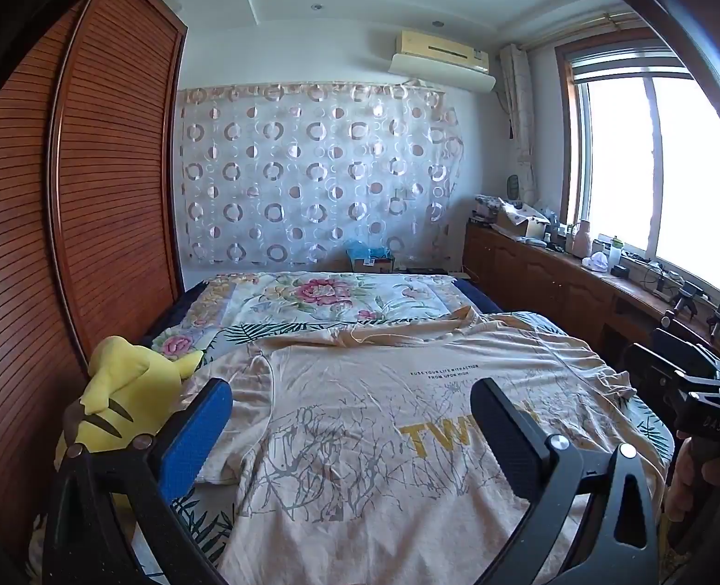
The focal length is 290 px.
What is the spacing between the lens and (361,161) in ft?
6.283

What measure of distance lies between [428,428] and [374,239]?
6.375ft

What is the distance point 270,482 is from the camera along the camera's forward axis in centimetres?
20.4

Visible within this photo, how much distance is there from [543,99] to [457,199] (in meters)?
1.156

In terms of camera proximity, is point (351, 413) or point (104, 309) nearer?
point (351, 413)

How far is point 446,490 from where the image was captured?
20.2 centimetres

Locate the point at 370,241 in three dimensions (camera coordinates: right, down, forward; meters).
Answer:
(0.083, -0.382, 2.142)

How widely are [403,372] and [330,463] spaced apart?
0.533 feet

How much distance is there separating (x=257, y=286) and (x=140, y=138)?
33.80 inches

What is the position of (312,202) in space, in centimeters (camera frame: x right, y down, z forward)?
(-33.9, -64.9, 196.3)

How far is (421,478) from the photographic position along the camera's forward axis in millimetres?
216

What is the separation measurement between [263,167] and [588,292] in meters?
2.140

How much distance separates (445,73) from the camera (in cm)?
160.1

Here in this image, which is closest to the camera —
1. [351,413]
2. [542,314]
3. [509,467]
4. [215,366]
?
[509,467]

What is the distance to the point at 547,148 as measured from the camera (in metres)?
1.590

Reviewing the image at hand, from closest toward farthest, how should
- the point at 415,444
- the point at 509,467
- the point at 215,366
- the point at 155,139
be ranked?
the point at 509,467
the point at 415,444
the point at 215,366
the point at 155,139

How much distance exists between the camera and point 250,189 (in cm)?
184.1

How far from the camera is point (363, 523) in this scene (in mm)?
174

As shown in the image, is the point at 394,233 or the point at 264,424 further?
the point at 394,233

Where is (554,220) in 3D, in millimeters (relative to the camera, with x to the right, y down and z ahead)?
(1349, -512, 1610)

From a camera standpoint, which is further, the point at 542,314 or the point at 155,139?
the point at 542,314

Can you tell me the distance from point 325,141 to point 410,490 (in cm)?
205.5

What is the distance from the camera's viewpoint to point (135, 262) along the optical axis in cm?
79.0
